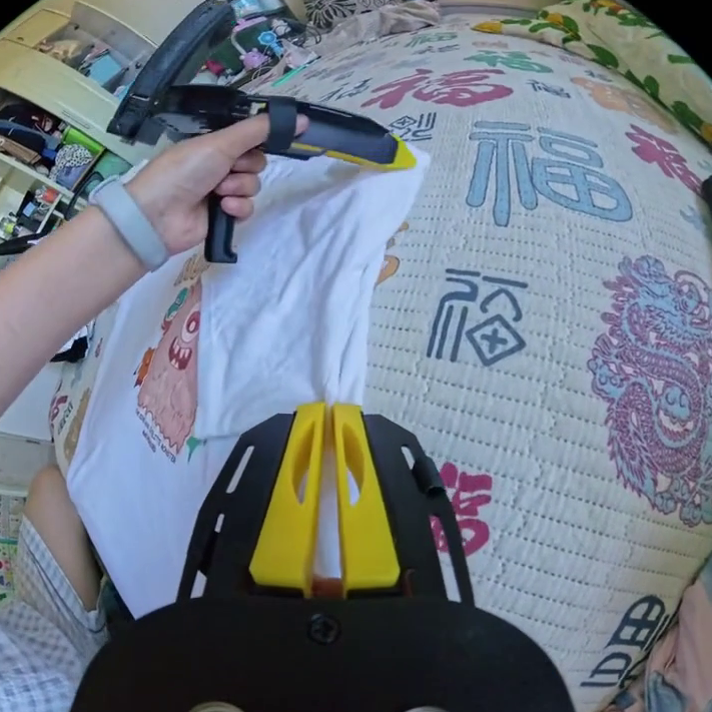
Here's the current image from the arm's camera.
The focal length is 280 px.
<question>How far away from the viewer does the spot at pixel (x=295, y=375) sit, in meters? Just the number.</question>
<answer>0.174</answer>
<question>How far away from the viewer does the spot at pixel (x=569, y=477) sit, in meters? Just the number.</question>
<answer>0.102</answer>
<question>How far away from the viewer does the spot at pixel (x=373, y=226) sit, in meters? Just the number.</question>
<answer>0.190</answer>
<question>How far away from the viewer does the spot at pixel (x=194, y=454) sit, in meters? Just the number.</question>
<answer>0.187</answer>
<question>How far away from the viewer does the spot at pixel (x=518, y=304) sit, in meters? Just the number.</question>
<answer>0.141</answer>
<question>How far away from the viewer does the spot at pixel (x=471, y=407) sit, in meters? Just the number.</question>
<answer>0.132</answer>
